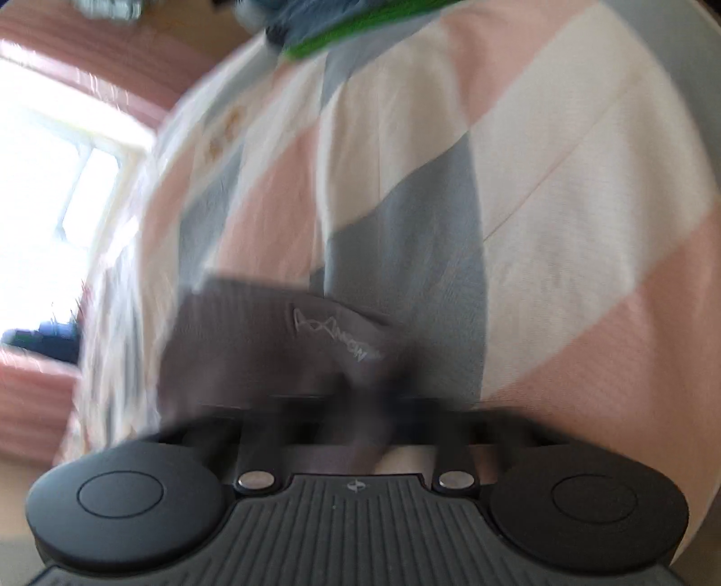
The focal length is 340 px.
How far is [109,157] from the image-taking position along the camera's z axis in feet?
6.210

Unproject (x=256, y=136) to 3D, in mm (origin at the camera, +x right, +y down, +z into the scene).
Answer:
(-95, -156, 272)

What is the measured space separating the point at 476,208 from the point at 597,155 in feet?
0.175

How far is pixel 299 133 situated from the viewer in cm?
22.0

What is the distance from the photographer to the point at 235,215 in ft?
0.818

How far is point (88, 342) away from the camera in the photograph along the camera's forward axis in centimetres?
95.8

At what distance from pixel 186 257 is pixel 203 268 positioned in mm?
66

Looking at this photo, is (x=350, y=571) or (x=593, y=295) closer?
(x=350, y=571)

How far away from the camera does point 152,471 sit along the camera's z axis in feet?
0.173

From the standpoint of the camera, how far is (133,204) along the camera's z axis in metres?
0.872

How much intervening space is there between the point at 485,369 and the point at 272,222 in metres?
0.167

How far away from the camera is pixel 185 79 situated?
54.16 inches

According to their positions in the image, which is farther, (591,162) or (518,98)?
(518,98)

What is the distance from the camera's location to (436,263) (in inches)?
5.09

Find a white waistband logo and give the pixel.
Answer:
(335, 335)

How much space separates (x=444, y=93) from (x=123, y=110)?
204.5cm

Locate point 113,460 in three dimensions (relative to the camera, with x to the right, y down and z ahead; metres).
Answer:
(-0.053, 0.034, 0.053)

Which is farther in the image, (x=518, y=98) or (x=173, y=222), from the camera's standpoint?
(x=173, y=222)
